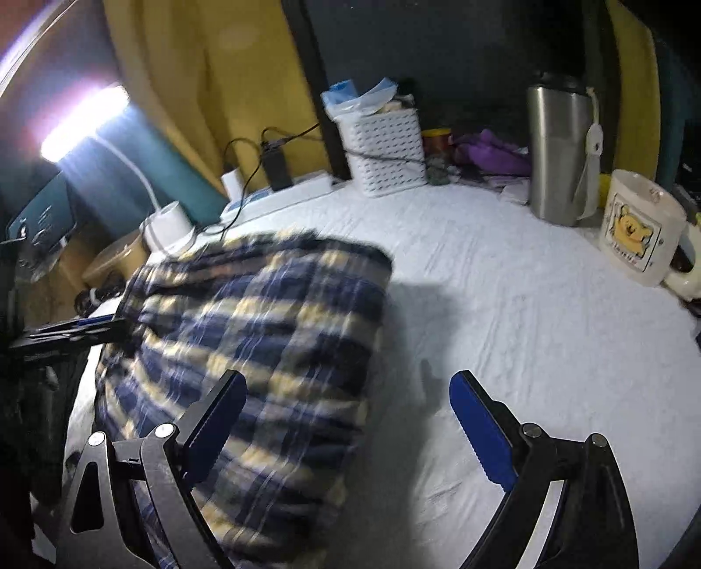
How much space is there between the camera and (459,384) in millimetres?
96

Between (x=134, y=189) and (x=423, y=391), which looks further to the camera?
(x=134, y=189)

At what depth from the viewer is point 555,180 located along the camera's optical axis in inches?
7.75

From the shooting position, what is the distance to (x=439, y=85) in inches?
12.58

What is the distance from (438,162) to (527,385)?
0.29 metres

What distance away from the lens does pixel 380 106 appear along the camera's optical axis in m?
0.26

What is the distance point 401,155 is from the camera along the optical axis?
291mm

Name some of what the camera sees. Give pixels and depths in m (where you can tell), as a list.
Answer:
- white perforated plastic basket [386, 149]: 0.285 m
- white textured tabletop [526, 315]: 0.202 m
- cream bear-printed mug [635, 232]
- steel tumbler [559, 153]

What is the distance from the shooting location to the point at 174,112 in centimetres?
24.9

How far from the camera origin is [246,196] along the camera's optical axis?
1.344ft

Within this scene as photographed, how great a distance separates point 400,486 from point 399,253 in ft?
0.70

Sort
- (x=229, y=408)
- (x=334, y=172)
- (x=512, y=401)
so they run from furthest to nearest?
(x=334, y=172), (x=512, y=401), (x=229, y=408)

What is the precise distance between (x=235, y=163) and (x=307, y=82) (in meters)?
0.18

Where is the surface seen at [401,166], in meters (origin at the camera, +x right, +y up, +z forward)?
(0.067, 0.167, 0.303)

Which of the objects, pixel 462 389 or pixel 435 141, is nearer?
pixel 462 389

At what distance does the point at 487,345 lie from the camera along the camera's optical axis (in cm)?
18.8

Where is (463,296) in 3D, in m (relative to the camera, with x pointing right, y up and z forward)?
(0.102, 0.003, 0.222)

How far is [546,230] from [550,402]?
0.727ft
